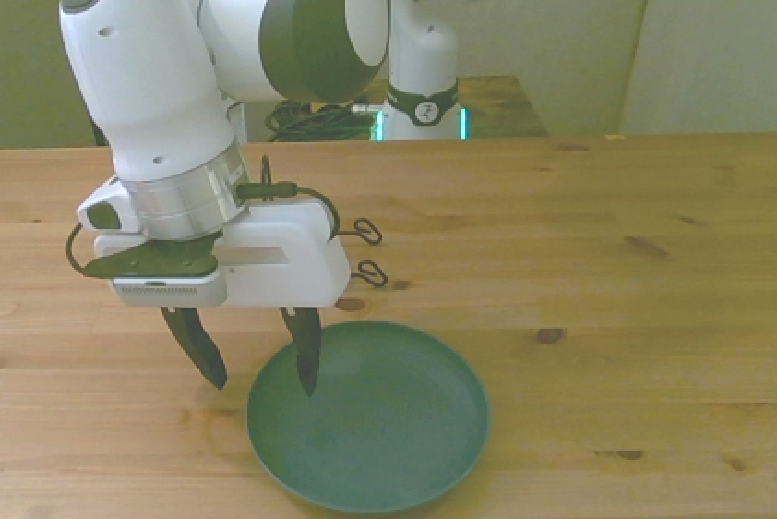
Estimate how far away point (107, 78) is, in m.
0.441
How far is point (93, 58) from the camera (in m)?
0.438
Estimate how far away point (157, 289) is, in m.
0.565
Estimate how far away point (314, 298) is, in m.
0.508
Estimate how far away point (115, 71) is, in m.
0.438
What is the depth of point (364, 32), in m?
0.463
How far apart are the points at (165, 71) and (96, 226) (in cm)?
14.9
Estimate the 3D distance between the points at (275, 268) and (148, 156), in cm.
11.8
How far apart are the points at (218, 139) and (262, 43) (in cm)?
7.0
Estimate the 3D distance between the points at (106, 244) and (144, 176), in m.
0.108
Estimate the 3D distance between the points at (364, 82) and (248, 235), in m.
0.132
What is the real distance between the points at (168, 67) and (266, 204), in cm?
11.6
